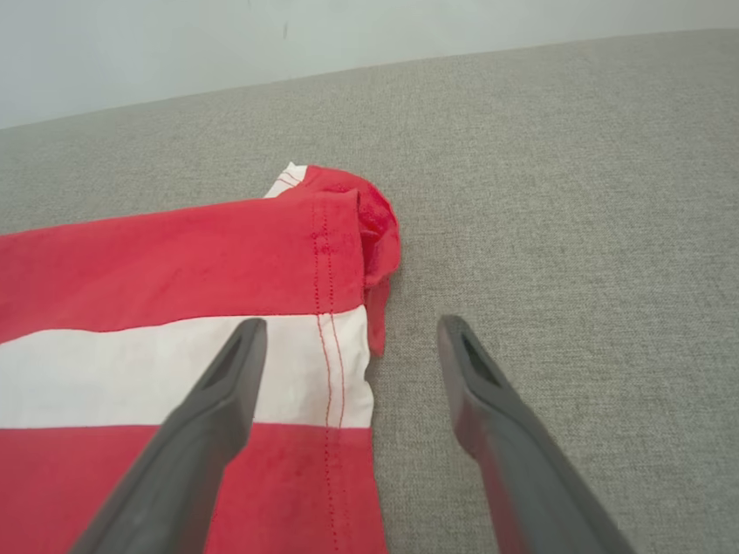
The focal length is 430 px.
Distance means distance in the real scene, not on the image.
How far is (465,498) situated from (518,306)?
0.276 feet

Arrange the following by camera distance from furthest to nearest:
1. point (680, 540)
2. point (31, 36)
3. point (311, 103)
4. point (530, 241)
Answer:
1. point (31, 36)
2. point (311, 103)
3. point (530, 241)
4. point (680, 540)

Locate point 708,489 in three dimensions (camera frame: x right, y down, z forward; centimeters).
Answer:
(11.4, 7.1, 13.4)

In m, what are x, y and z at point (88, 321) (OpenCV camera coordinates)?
(-0.113, 0.018, 0.169)

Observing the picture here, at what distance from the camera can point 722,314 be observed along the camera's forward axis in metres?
0.173

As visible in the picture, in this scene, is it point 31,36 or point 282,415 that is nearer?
point 282,415

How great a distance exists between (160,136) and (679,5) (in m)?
0.580

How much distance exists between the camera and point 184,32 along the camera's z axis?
0.565m

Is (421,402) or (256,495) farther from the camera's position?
(421,402)

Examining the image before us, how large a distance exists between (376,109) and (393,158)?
7.3 centimetres

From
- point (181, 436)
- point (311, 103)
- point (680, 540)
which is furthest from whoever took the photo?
point (311, 103)

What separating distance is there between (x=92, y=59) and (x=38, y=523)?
65.1cm

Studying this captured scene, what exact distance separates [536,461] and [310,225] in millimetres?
132

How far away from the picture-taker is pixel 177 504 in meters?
0.062

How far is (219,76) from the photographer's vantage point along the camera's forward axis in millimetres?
599

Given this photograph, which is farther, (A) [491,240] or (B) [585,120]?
(B) [585,120]

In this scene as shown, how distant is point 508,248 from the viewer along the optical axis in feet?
0.688

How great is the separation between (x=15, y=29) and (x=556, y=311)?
2.459 ft

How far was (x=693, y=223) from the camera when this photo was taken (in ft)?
0.677

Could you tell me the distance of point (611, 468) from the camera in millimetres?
143

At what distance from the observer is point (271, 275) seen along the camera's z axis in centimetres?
17.0

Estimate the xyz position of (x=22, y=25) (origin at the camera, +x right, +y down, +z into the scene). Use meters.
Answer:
(-0.452, -0.328, 0.566)

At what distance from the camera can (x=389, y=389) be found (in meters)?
0.171
